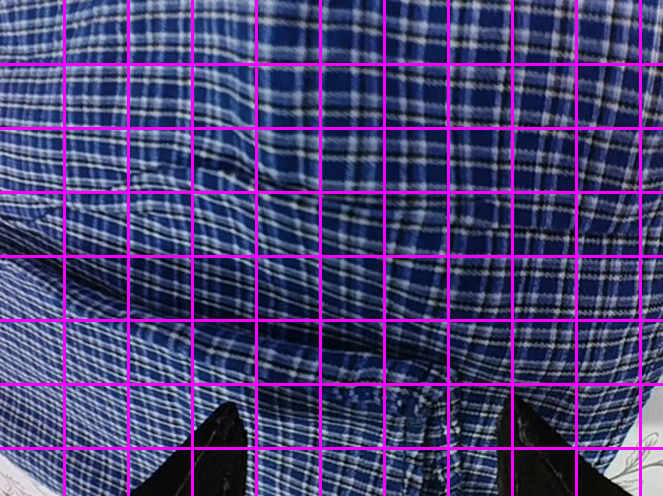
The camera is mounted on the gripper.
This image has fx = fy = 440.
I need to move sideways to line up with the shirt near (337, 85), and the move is 0.6 cm to the left.
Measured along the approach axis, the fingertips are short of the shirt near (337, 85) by 1.2 cm.
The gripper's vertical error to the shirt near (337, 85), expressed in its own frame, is 7.3 cm up.
